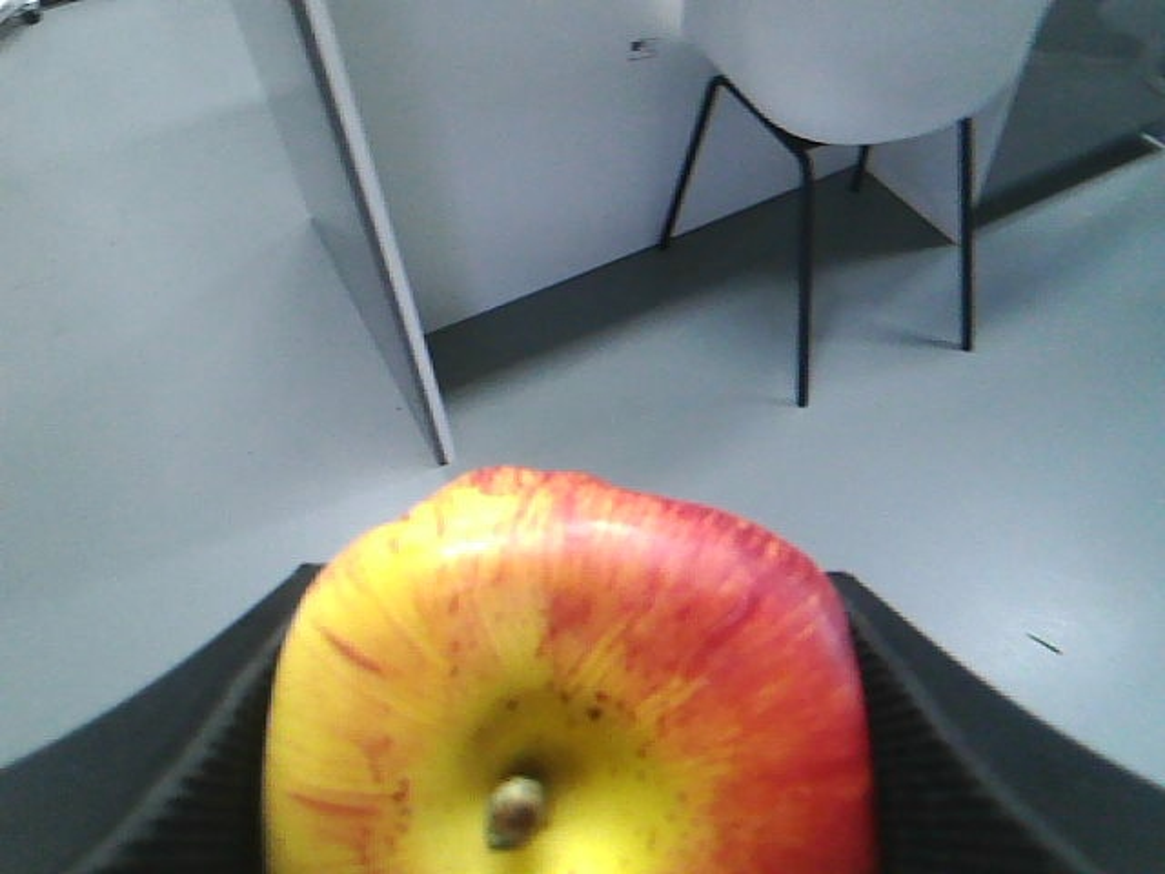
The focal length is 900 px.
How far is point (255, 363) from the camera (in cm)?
177.2
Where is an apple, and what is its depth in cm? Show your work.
Pixel: (563, 656)
Edge pixels: (277, 670), (856, 670)
Span in the image = 856 - 277 = 579 px
Real span ~ 5.9 cm
Distance = focal length * real span / span in the image = 900 * 5.9 / 579 = 9.2 cm
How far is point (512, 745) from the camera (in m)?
0.091
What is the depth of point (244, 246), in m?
1.993
